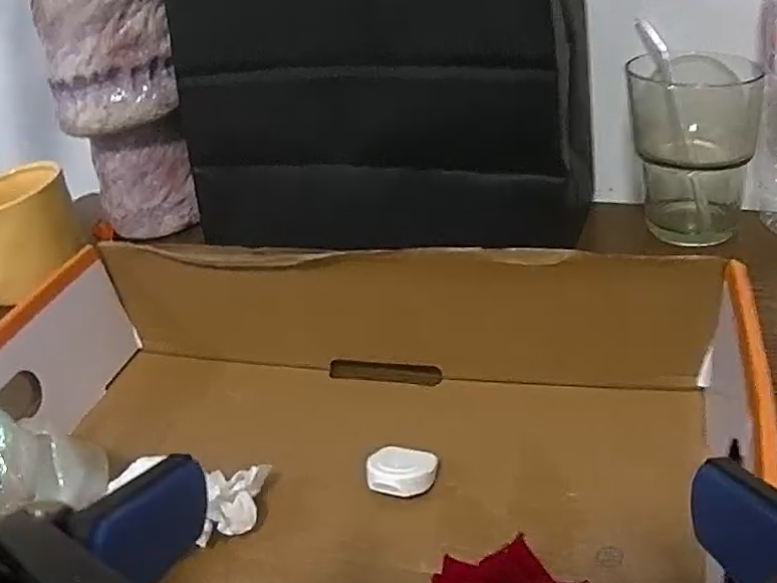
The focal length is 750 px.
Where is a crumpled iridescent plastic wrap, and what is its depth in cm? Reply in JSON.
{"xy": [34, 450], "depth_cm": 26.6}
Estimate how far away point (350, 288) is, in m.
0.352
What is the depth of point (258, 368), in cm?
39.0
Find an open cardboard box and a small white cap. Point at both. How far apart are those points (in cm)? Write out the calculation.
Open cardboard box: pixel (420, 295), depth ≈ 34.4 cm
Small white cap: pixel (401, 472), depth ≈ 29.9 cm
Difference across the image ≈ 7.2 cm
Depth difference = 34.4 − 29.9 = 4.5 cm
Total distance = √(difference across the image² + depth difference²) = √(7.2² + 4.5²) = 8.5 cm
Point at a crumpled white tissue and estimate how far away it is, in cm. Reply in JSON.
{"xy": [233, 495], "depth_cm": 28.7}
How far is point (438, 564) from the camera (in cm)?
27.1
